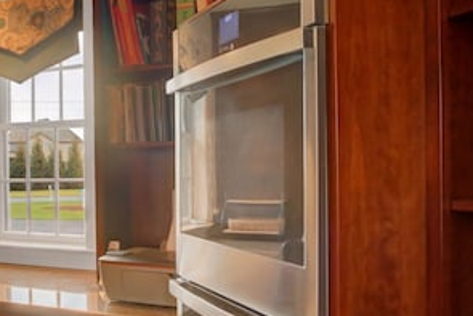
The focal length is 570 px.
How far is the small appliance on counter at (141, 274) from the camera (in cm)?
192.3
